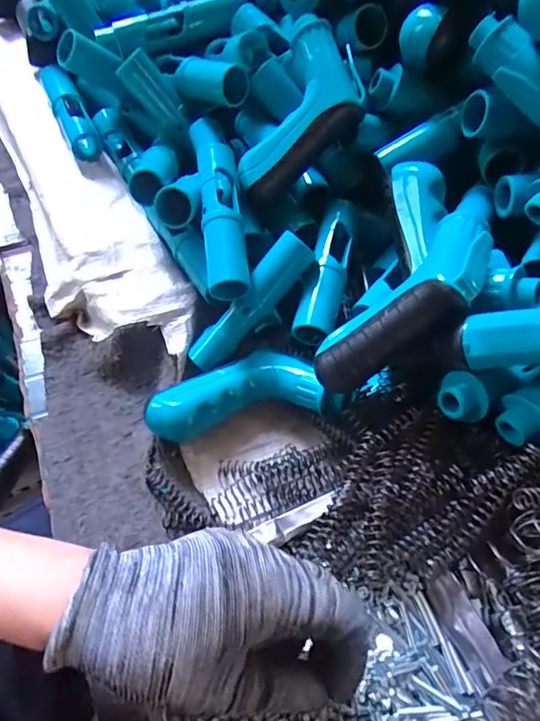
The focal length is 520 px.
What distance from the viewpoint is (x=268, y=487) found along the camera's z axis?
1.172 ft

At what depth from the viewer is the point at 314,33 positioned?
1.298ft

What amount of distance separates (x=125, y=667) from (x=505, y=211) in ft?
1.225

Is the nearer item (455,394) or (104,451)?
(455,394)

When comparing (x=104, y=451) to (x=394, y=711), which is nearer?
(x=394, y=711)

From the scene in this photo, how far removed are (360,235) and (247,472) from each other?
0.243 meters

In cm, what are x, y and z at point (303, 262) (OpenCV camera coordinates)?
(2.5, -7.2, 38.6)

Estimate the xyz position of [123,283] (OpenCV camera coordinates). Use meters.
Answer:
(-0.116, -0.061, 0.410)

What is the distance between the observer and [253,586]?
21.9 centimetres

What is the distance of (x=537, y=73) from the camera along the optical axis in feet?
1.138

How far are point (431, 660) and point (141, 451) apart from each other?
0.228m

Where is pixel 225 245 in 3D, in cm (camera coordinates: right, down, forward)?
(-3.3, -8.5, 38.6)

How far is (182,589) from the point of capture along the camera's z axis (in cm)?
21.8

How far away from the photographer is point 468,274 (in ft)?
0.950

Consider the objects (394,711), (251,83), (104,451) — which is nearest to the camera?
(394,711)

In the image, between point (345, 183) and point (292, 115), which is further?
point (345, 183)

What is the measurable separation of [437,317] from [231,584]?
0.614ft

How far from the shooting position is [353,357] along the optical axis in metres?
0.327

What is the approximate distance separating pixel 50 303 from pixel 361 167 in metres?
0.281

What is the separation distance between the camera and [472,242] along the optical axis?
308 mm

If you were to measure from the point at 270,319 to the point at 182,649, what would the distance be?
25.0cm

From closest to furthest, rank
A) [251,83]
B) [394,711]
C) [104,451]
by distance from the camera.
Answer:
[394,711], [104,451], [251,83]

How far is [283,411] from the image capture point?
1.311ft
